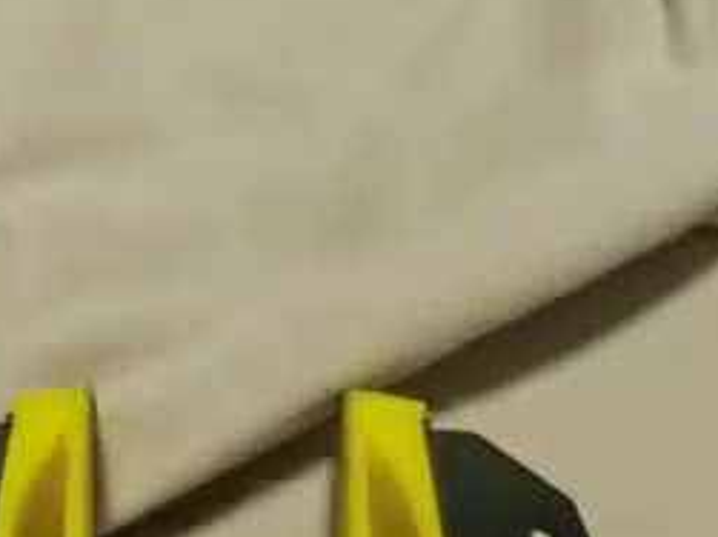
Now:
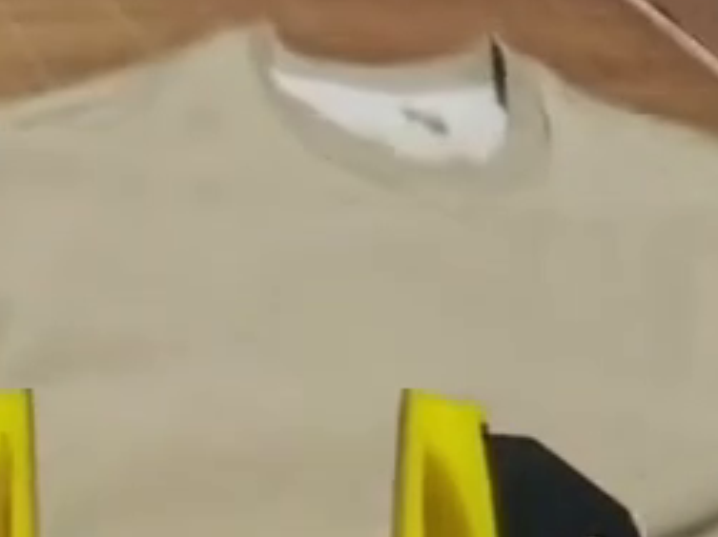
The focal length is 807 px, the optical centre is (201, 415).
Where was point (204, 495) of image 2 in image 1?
[240, 270]
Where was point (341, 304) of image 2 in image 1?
[393, 44]
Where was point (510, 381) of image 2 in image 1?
[608, 100]
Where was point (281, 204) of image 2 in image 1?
out of view
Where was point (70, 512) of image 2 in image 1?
[86, 312]
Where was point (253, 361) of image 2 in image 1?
[291, 119]
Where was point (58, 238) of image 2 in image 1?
[63, 39]
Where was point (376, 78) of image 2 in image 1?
out of view
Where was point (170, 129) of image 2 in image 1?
out of view
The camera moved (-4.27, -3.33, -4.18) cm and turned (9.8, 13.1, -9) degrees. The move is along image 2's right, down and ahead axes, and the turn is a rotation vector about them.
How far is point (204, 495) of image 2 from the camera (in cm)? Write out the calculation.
In image 1: (240, 270)
Lens distortion: small
Corrected for the turn = (240, 270) rotated by (-9.8, -13.1, 9) degrees = (67, 402)
Shift in x = 67 - 204 = -137 px
Pixels from centre = 67 - 201 = -134 px
Depth = (focal length * move right - pixels from centre * move ahead) / shift = (807 * (-4.27) - (-134) * (-4.18)) / (-137) = (-3445.89 - 560.12) / (-137) = -4006.01 / (-137) = 29.2 cm
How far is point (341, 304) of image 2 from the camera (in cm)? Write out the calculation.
In image 1: (393, 44)
Lens distortion: too large to triangulate
Estimated depth ≈ 36.7 cm
